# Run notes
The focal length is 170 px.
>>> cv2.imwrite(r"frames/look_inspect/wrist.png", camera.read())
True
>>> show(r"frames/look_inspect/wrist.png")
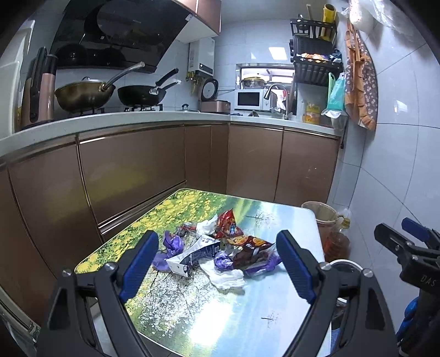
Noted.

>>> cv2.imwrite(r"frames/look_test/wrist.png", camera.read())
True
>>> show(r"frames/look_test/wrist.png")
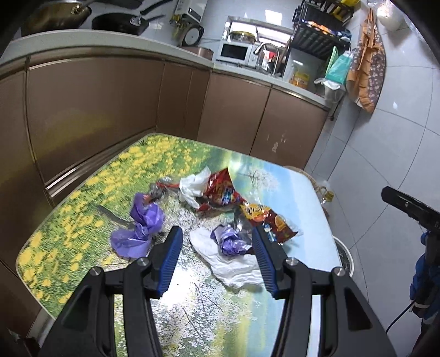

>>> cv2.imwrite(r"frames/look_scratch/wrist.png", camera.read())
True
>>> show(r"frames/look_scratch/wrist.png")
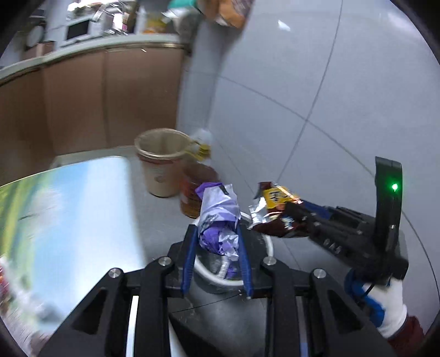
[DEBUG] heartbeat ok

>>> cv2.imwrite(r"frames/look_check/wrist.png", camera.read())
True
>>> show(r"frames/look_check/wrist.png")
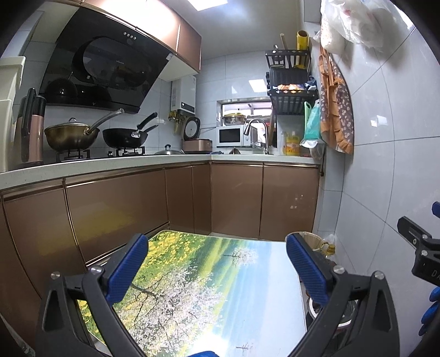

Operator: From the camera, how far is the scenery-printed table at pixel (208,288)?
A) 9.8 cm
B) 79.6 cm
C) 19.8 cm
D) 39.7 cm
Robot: D
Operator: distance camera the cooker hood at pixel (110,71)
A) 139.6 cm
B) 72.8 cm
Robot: B
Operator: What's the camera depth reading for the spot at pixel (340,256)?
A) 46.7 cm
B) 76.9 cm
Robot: B
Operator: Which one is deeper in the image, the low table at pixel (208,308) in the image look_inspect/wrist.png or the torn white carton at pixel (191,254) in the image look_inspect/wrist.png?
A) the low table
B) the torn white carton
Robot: B
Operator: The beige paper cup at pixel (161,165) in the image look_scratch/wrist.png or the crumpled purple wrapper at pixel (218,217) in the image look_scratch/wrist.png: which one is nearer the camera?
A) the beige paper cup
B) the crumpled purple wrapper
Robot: B
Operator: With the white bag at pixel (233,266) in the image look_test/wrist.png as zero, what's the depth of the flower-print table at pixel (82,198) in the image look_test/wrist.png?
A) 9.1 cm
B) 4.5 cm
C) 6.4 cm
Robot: B
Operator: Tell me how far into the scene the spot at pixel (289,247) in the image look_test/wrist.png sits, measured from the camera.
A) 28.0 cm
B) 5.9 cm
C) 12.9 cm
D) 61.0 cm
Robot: A
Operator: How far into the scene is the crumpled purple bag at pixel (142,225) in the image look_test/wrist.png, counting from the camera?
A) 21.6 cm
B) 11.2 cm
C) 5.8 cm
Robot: A
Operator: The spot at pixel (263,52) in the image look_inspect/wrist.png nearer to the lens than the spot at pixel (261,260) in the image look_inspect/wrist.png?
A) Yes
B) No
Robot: B
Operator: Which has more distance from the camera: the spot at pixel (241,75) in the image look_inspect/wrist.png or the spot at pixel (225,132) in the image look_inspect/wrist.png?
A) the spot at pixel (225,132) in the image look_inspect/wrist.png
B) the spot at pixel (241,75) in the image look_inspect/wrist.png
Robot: B
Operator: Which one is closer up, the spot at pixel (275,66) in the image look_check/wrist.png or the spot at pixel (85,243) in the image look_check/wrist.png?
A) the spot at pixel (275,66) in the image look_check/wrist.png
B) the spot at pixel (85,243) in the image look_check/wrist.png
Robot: B
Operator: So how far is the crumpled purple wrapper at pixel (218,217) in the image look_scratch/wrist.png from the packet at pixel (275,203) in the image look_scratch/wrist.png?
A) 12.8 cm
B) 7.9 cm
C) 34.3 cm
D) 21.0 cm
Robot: A
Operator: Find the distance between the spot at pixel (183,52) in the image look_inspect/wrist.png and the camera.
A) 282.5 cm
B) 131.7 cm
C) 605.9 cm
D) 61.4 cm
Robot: B
